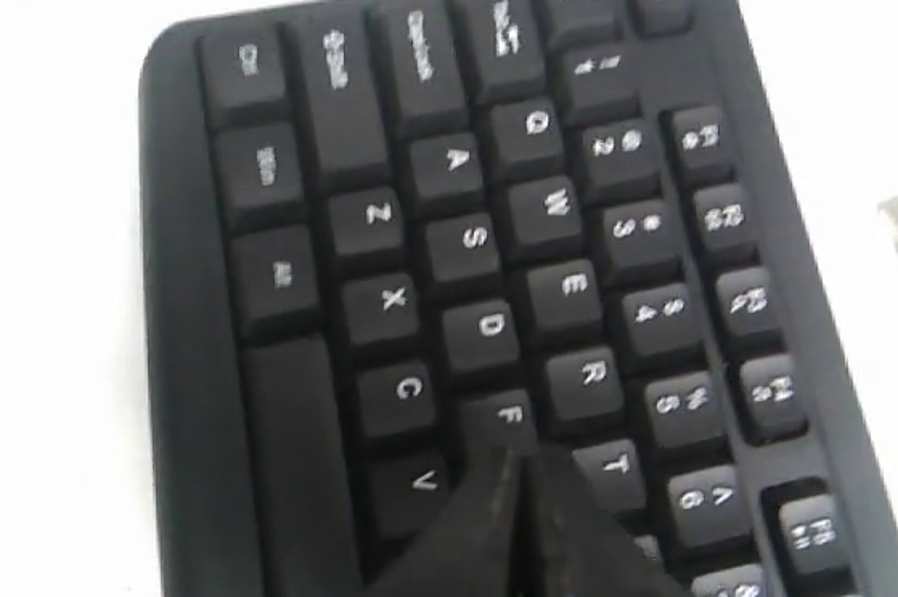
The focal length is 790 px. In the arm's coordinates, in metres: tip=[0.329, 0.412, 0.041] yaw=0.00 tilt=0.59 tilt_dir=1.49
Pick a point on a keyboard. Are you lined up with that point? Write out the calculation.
Keyboard: pixel (461, 214)
Where the gripper would land: (506, 536)
Gap right in the picture: about -0.010 m
Gap up in the picture: about 0.067 m
Picture right, in the arm's axes = (cos(yaw), sin(yaw)) = (cos(0.00), sin(0.00)) = (1.000, 0.000)
Picture up, in the arm's axes = (-sin(yaw), cos(yaw)) = (0.000, 1.000)
Move = gap right * picture right + gap up * picture up = -0.010 * (1.000, 0.000) + 0.067 * (0.000, 1.000) = (-0.010, 0.067) m
Goal = tip + move = (0.329, 0.412) + (-0.010, 0.067) = (0.319, 0.479) m
Length of the move = sqrt((-0.010)^2 + 0.067^2) = 0.068 m
Lined up (within 0.02 m)? 0.068 >= 0.02, so no
